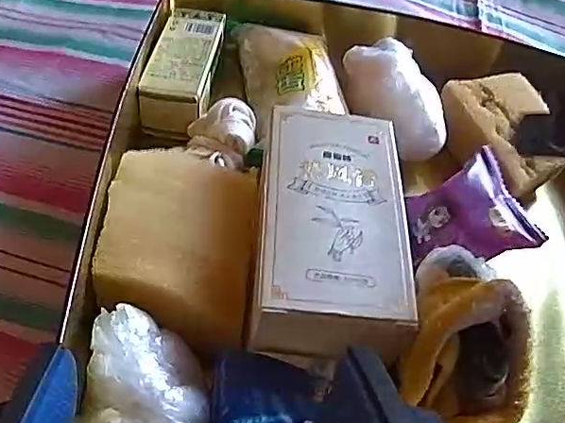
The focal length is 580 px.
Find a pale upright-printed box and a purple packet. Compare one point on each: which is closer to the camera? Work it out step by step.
Pale upright-printed box: pixel (334, 283), depth ≈ 18.0 cm
Purple packet: pixel (476, 215), depth ≈ 22.1 cm
Comparison: 18.0 < 22.1
Closer to the camera: pale upright-printed box
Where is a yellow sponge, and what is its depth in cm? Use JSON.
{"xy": [181, 219], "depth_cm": 21.2}
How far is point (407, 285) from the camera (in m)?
0.182
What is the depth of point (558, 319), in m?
0.240
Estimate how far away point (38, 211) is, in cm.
25.9
